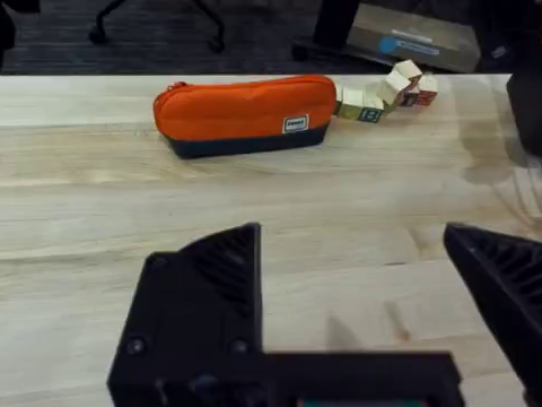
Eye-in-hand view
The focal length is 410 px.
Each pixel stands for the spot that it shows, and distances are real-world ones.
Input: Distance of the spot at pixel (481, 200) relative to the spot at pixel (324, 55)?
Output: 154.4 centimeters
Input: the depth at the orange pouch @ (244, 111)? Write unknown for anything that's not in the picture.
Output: 49.5 centimeters
